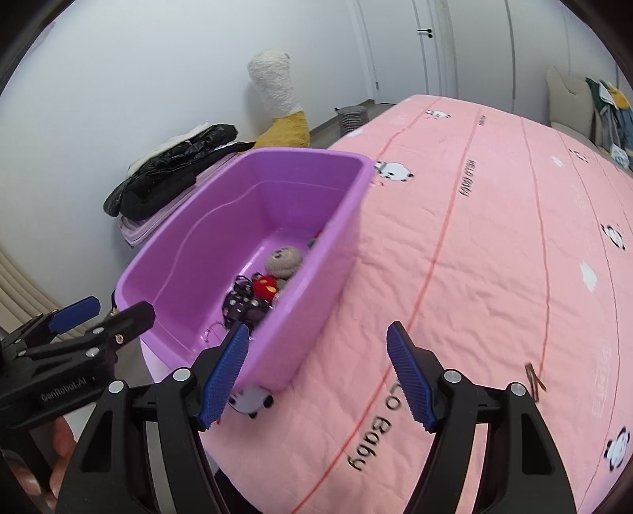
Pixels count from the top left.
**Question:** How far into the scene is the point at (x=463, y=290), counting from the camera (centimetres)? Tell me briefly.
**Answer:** Somewhere near 35.5 cm.

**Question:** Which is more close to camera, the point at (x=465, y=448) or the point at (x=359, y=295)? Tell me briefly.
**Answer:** It looks like the point at (x=465, y=448) is nearer.

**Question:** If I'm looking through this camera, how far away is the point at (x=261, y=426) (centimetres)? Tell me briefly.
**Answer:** Roughly 28.8 cm from the viewpoint.

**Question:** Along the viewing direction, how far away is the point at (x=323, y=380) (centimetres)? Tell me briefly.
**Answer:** Roughly 32.3 cm from the viewpoint.

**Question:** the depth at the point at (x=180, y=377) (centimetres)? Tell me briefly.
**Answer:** It's roughly 7.1 cm from the lens.

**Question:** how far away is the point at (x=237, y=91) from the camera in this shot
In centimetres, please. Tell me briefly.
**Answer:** Looks like 131.8 cm.

